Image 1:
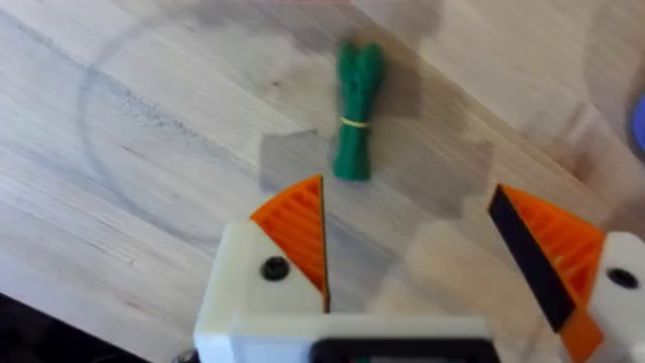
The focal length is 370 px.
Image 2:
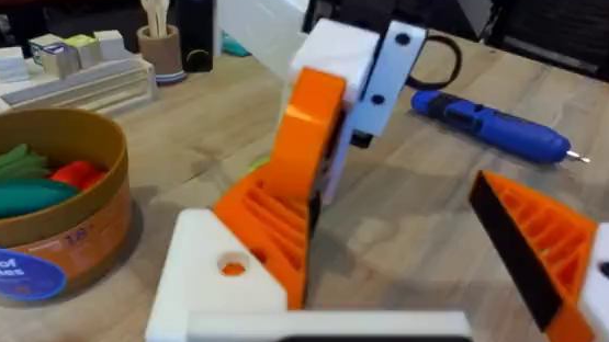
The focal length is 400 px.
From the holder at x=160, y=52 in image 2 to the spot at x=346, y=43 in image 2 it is 44 centimeters.
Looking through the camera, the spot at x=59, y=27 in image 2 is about 280 centimeters away.
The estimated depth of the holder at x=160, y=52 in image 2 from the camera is 56 centimeters.
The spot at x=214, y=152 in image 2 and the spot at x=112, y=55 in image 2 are 20 centimeters apart.
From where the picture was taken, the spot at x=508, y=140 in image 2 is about 53 centimeters away.
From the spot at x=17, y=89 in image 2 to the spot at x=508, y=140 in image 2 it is 59 centimeters.
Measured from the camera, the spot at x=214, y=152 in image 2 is 47 centimeters away.
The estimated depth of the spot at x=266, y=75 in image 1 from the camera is 27 centimeters.
